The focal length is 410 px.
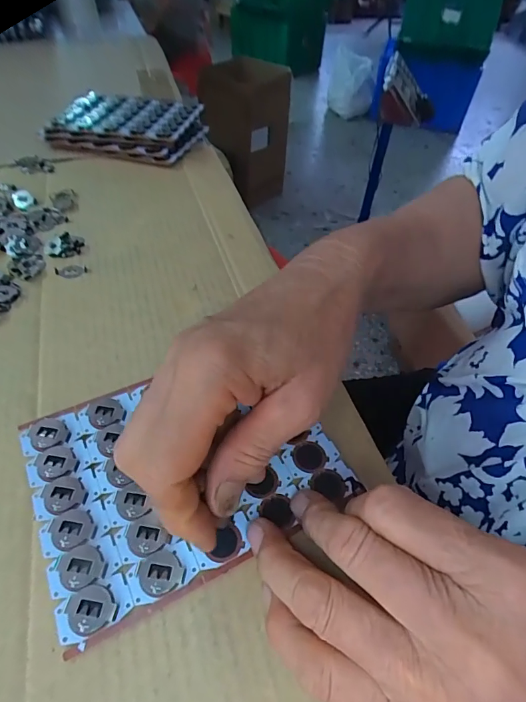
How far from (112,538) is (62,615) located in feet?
0.110

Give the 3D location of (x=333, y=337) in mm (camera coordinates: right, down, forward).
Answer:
(30, -6, 174)

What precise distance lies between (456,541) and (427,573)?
0.014 m

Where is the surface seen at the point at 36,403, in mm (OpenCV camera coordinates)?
(-132, 31, 242)

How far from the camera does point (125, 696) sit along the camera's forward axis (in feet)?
0.523

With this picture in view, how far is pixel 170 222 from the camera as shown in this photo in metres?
0.372

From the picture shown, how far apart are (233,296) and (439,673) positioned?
0.248 meters

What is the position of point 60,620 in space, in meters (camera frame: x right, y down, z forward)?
(-0.084, 0.112, 0.172)

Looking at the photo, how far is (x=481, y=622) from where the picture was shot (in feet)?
0.404

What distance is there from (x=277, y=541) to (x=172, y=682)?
65 millimetres

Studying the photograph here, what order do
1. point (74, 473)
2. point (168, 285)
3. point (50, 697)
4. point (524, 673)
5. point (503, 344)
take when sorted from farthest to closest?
point (168, 285)
point (503, 344)
point (74, 473)
point (50, 697)
point (524, 673)

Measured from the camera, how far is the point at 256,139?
1742mm

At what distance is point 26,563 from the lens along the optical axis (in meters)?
0.189

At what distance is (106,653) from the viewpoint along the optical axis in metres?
0.168

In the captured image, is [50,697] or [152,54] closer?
[50,697]

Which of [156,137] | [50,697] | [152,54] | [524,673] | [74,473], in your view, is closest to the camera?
[524,673]

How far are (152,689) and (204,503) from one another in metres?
0.070

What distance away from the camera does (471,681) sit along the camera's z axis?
0.388 ft

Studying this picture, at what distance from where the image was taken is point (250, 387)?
0.526 feet

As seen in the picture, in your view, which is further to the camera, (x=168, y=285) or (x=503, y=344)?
(x=168, y=285)

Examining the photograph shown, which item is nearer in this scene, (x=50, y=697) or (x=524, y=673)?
(x=524, y=673)

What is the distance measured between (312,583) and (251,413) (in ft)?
0.225

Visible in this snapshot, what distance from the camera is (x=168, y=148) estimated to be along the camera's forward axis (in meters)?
0.442
